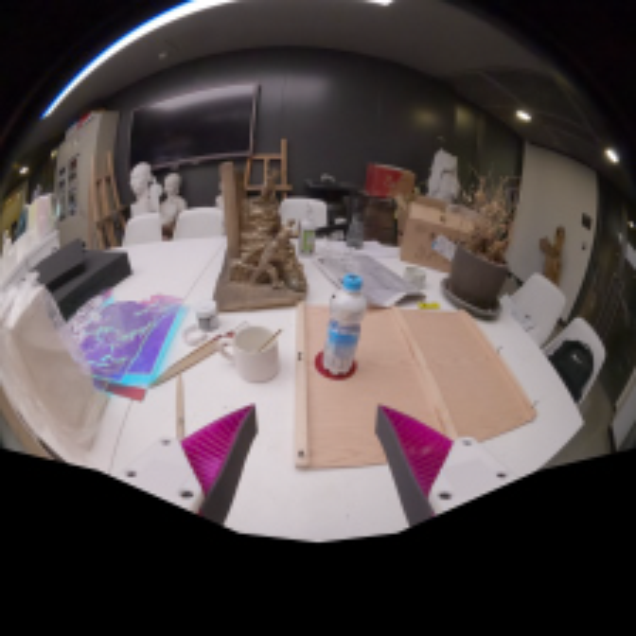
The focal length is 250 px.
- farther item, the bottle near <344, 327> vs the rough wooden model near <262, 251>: The rough wooden model
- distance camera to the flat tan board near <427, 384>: 479 mm
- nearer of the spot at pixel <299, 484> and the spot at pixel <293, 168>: The spot at pixel <299, 484>
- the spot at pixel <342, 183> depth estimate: 2198 mm
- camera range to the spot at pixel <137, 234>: 1484 mm
